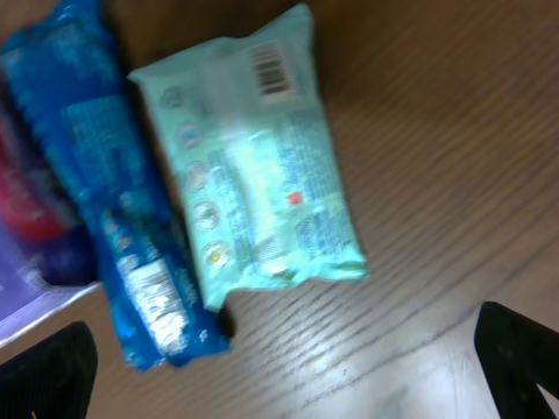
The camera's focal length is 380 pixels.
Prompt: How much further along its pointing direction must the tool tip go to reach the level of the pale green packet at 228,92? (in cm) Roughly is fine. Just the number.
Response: 10

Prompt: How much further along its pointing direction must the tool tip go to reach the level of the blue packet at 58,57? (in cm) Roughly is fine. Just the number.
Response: 11

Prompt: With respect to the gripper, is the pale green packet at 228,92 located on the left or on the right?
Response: left

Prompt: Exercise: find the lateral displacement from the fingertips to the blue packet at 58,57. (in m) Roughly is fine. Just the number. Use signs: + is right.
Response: -0.10

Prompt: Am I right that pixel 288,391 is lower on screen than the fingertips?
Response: yes

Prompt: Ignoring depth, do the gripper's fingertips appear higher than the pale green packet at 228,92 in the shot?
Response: no

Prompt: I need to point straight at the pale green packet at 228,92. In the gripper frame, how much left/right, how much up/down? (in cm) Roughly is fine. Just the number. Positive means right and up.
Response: [-2, 5]

